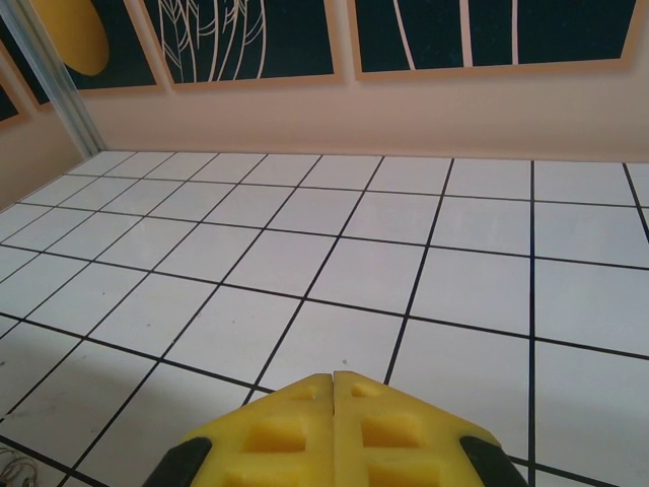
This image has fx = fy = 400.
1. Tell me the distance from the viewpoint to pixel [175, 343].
37.1cm.
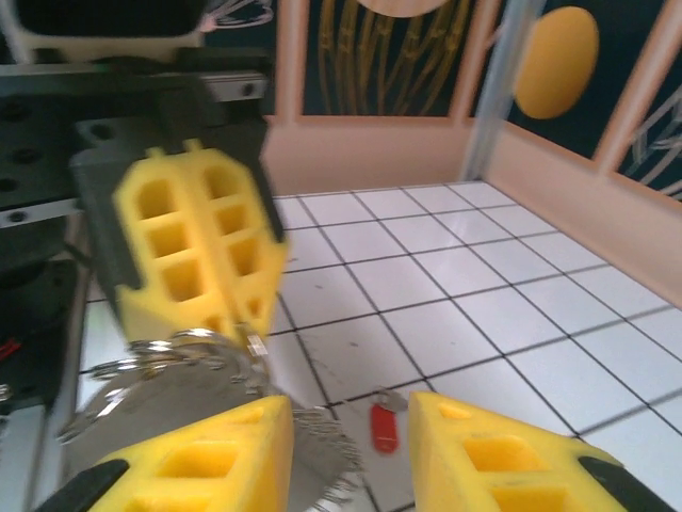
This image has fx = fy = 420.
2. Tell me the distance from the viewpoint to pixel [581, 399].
40.9cm.
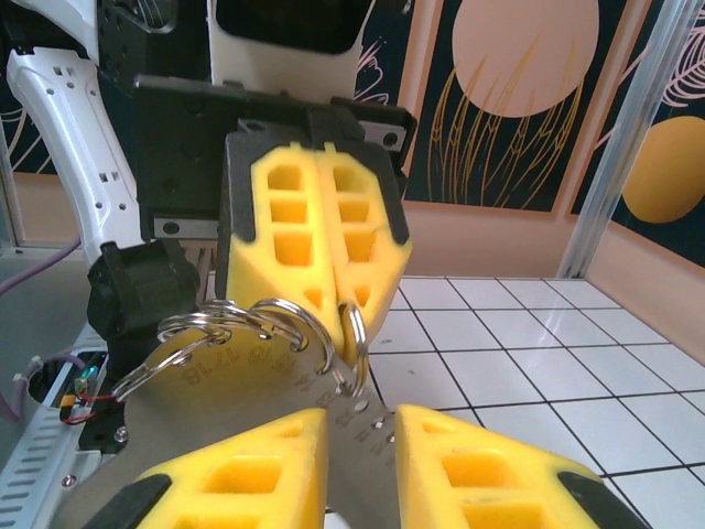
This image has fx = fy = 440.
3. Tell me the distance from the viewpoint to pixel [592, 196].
83.5cm.
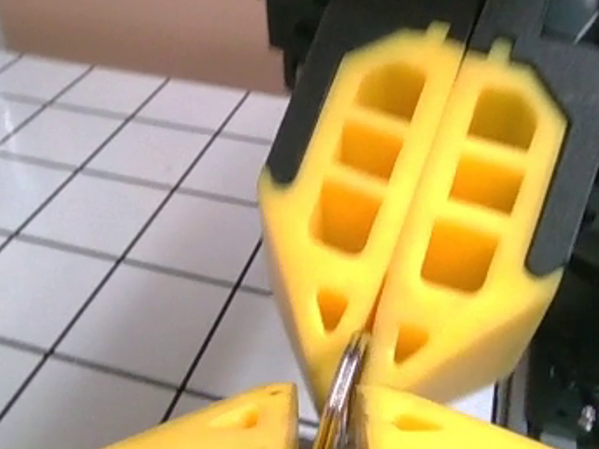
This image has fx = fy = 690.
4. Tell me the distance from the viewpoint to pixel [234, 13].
79.7cm.
